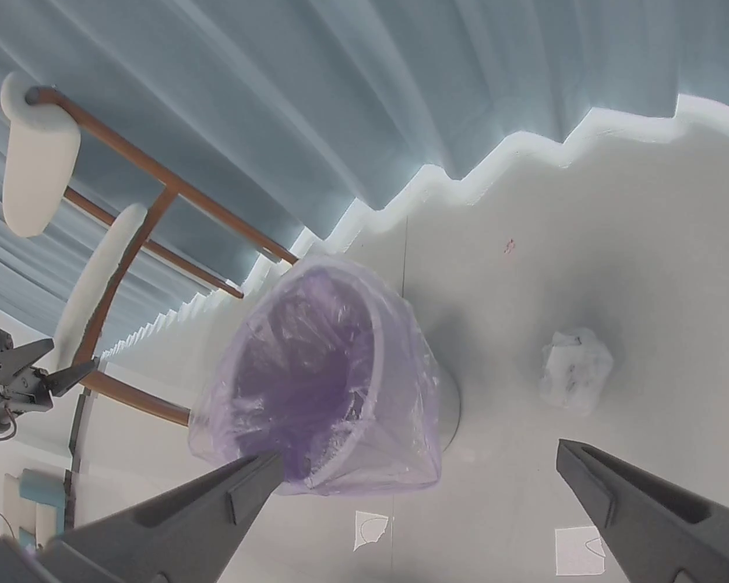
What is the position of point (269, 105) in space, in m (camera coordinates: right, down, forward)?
(-0.208, -0.382, 0.575)

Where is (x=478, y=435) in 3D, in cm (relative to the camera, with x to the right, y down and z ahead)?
(15.1, 19.8, 36.7)

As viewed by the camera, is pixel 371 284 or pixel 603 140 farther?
pixel 603 140

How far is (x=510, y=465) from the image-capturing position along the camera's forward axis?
12.62 inches

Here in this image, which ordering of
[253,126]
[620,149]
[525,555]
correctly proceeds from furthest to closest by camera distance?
[253,126], [620,149], [525,555]

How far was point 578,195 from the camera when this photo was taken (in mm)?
433

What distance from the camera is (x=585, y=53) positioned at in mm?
362

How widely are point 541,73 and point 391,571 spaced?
2.681 ft

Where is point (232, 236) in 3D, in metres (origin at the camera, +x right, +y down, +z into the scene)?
(-0.410, -0.171, 0.916)

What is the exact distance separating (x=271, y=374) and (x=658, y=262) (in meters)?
0.551

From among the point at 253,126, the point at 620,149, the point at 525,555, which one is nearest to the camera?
the point at 525,555

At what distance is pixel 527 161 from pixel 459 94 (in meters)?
0.204

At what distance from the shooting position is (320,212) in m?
0.759

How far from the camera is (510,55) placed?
0.400m

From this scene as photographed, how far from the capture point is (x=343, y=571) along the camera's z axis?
1.238 feet

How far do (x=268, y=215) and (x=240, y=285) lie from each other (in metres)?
0.301

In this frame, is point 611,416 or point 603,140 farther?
point 603,140

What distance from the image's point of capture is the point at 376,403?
214mm

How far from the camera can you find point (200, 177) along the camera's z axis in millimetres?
690

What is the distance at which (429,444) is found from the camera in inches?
8.29

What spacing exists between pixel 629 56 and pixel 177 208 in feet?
3.562

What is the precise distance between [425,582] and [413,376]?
0.339 meters

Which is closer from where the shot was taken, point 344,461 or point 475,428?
point 344,461
